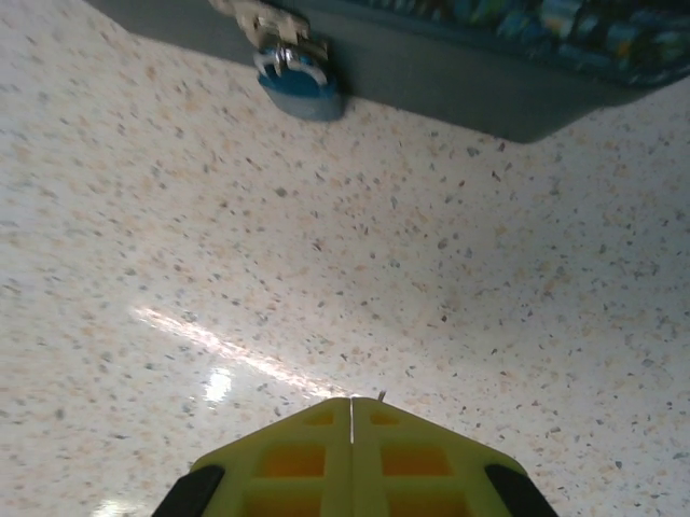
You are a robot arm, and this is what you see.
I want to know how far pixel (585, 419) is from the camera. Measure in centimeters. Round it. 16 cm or so.
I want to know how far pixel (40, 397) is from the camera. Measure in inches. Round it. About 7 in from the camera.
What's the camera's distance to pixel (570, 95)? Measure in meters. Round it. Looks like 0.09 m.
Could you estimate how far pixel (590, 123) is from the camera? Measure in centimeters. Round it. I'd estimate 14 cm.
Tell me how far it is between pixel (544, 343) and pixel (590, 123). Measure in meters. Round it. About 0.08 m.
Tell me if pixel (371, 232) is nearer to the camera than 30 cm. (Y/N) Y
